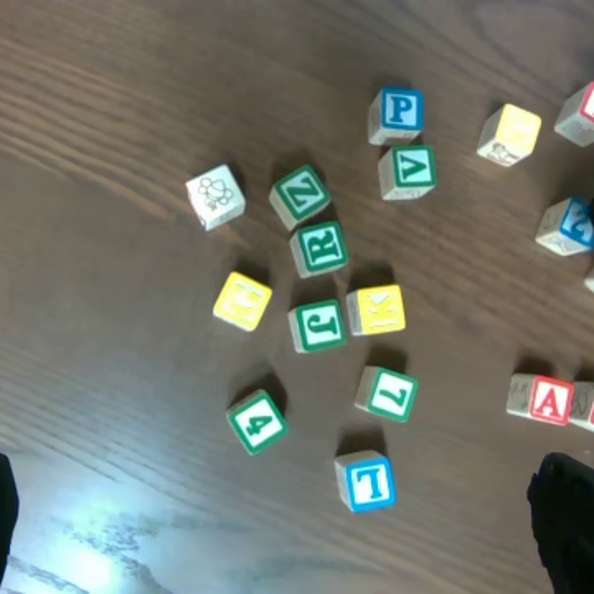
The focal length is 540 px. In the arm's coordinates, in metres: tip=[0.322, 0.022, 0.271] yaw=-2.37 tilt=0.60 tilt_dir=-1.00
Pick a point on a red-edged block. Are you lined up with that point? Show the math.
Red-edged block: pixel (538, 395)
Spot straight below the gripper: (211, 397)
Gap right in the image: about 0.224 m
Gap up in the image: about 0.004 m
Image right, in the arm's axes = (cos(yaw), sin(yaw)) = (cos(-2.37), sin(-2.37)) = (-0.717, -0.697)
Image up, in the arm's axes = (-sin(yaw), cos(yaw)) = (0.697, -0.717)
Move = gap right * image right + gap up * image up = 0.224 * (-0.717, -0.697) + 0.004 * (0.697, -0.717) = (-0.158, -0.159) m
Target = tip + move = (0.322, 0.022) + (-0.158, -0.159) = (0.164, -0.137) m
Distance to move = sqrt((-0.158)^2 + (-0.159)^2) = 0.224 m
Lined up (within 0.02 m)? 0.224 >= 0.02, so no
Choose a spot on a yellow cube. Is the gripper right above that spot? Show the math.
Yellow cube: pixel (245, 296)
Spot straight below the gripper: (211, 397)
Gap right in the image: about 0.020 m
Gap up in the image: about 0.066 m
Image right, in the arm's axes = (cos(yaw), sin(yaw)) = (cos(-2.37), sin(-2.37)) = (-0.717, -0.697)
Image up, in the arm's axes = (-sin(yaw), cos(yaw)) = (0.697, -0.717)
Move = gap right * image right + gap up * image up = 0.020 * (-0.717, -0.697) + 0.066 * (0.697, -0.717) = (0.032, -0.061) m
Target = tip + move = (0.322, 0.022) + (0.032, -0.061) = (0.354, -0.039) m
Distance to move = sqrt(0.032^2 + (-0.061)^2) = 0.069 m
Lined up (within 0.02 m)? 0.069 >= 0.02, so no
